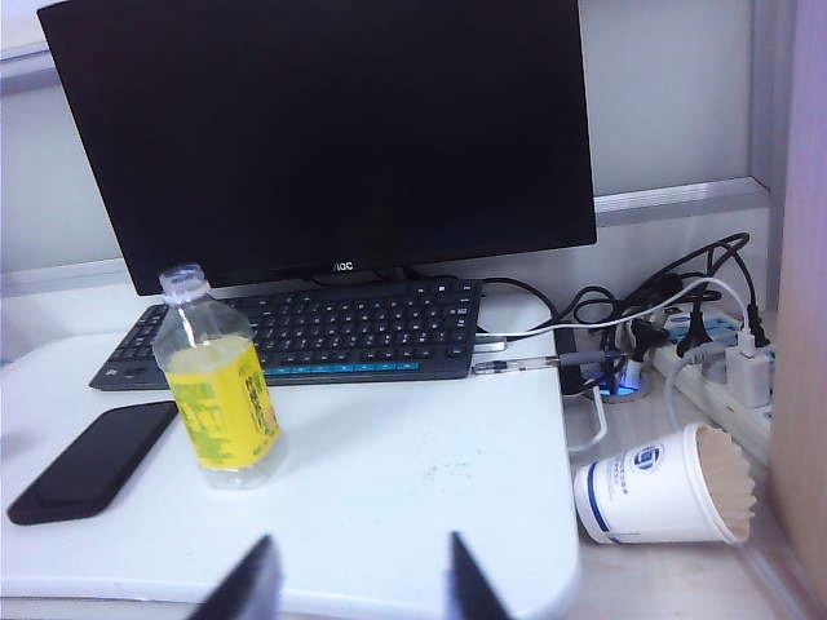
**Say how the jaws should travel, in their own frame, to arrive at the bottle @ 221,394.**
Left: 14.0 cm, then down: 19.3 cm, then forward: 26.4 cm.

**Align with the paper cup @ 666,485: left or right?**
Right.

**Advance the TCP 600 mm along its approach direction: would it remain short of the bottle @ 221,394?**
No.

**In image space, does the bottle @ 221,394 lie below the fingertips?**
No.

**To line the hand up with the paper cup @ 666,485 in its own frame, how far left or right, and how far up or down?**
Right: 15.5 cm, then down: 20.0 cm.

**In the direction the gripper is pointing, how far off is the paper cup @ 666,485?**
19.3 cm.

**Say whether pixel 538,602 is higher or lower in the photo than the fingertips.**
Lower.

